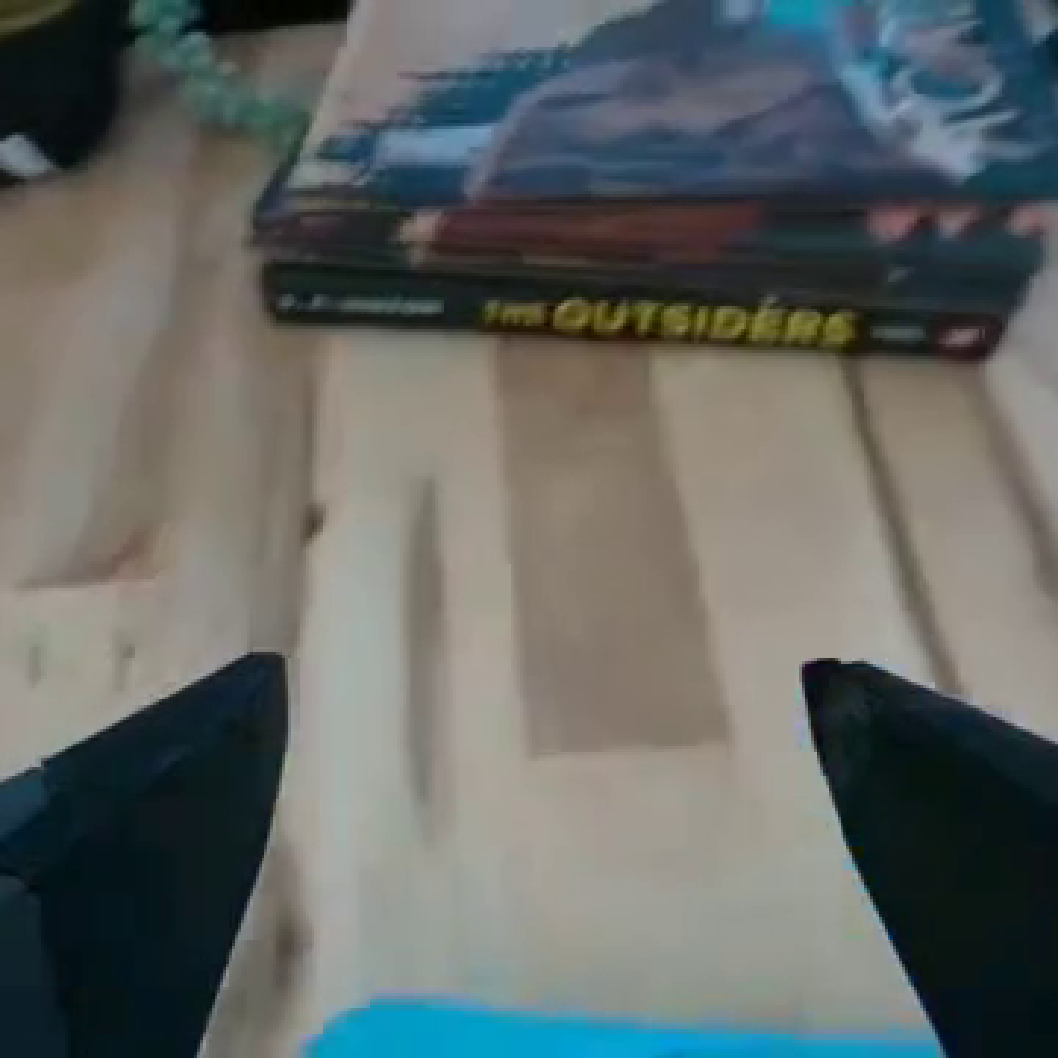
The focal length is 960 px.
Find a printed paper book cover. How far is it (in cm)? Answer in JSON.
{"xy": [821, 104], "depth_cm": 27.7}
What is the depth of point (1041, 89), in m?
0.276
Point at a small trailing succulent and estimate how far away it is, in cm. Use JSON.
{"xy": [233, 107], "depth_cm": 38.8}
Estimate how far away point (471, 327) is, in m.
0.298
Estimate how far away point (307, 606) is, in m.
0.240
